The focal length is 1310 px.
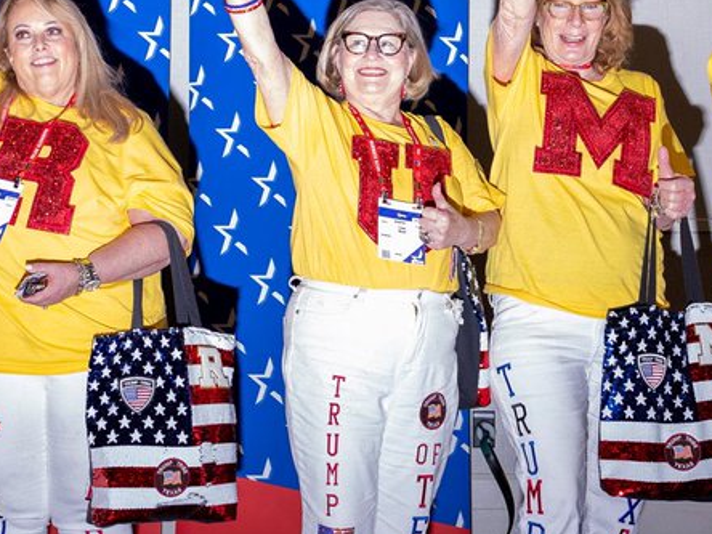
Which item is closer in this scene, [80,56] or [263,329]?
[80,56]

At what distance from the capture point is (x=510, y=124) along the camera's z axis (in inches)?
116

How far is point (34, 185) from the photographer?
2.81m

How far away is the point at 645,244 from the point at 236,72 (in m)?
1.48

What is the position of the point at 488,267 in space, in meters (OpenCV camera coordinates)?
(0.30, 0.00, 3.02)

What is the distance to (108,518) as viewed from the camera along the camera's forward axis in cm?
276

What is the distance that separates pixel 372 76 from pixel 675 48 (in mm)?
1853

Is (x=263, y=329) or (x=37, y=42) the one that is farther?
(x=263, y=329)

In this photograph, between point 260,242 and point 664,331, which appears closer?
point 664,331

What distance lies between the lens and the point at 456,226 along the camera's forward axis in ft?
9.10

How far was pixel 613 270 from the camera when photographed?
9.64 feet

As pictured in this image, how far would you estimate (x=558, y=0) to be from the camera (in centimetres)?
294

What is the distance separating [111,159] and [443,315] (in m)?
0.81

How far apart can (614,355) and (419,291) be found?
1.47 ft

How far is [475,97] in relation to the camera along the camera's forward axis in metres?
4.30

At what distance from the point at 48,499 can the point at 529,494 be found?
1.04 m

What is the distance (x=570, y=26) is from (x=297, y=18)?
4.00 feet

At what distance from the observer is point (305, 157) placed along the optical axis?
2.79 m

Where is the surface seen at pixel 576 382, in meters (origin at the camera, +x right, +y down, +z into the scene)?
(0.48, 0.25, 2.91)

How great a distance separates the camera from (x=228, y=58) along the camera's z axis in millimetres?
3946

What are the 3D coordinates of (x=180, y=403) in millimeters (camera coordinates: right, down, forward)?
(-371, 283, 2811)
